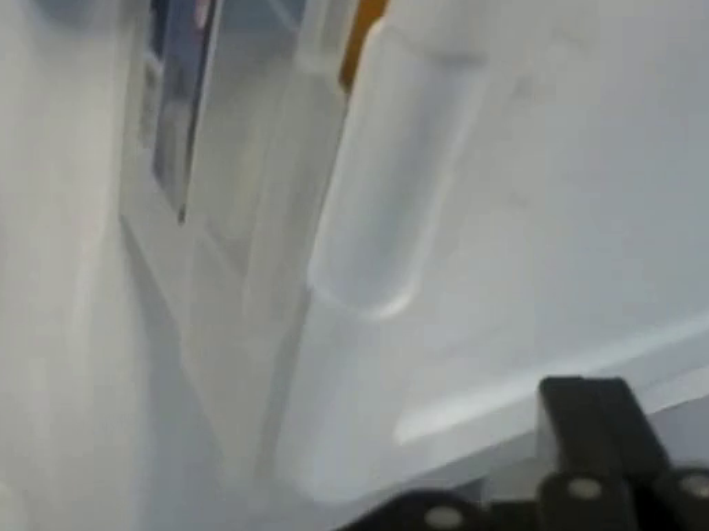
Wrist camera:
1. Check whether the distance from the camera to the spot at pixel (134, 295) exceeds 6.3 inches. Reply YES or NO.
YES
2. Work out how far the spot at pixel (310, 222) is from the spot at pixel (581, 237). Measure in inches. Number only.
2.9
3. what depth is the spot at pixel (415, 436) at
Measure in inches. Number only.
10.1
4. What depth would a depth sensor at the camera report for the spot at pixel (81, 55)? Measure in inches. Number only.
11.3
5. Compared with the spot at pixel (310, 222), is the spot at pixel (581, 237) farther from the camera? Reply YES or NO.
YES
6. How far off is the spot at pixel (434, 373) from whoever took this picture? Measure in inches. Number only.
9.7
